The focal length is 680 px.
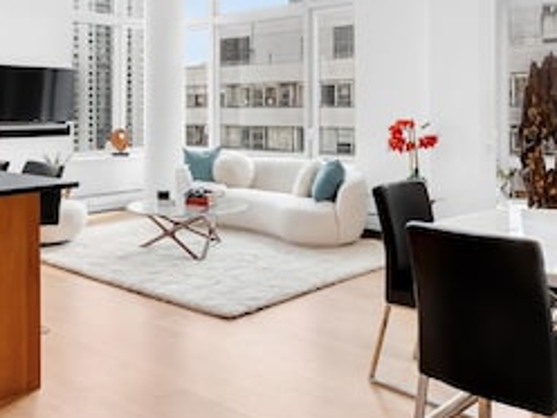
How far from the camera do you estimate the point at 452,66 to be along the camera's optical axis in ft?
18.3

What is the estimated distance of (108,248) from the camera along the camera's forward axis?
5.75m

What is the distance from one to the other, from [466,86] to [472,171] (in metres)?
0.69

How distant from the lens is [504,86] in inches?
220

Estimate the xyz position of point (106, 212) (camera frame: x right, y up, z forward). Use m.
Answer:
(-1.96, -0.01, 7.59)

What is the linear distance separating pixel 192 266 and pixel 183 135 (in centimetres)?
257

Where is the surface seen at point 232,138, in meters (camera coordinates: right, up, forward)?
(-0.57, 0.88, 8.12)

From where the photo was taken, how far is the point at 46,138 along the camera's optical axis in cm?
717

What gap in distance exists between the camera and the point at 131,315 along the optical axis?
4130mm

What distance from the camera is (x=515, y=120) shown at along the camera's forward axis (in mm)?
5671

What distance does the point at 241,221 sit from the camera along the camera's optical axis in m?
6.58

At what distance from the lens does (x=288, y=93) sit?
7529 millimetres

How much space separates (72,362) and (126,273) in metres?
1.60

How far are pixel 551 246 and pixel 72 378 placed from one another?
2.15 metres

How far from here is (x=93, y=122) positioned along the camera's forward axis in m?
7.82

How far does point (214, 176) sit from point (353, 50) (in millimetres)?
1962

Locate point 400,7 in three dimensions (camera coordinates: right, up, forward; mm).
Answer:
(1128, 1881, 6159)

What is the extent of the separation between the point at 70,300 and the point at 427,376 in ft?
9.06
